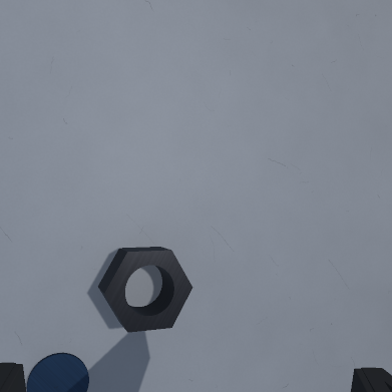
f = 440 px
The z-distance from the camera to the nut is 18.8 cm.
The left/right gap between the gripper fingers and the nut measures 1.1 cm left.
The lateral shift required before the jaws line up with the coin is 5.4 cm left.
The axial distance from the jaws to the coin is 6.3 cm.
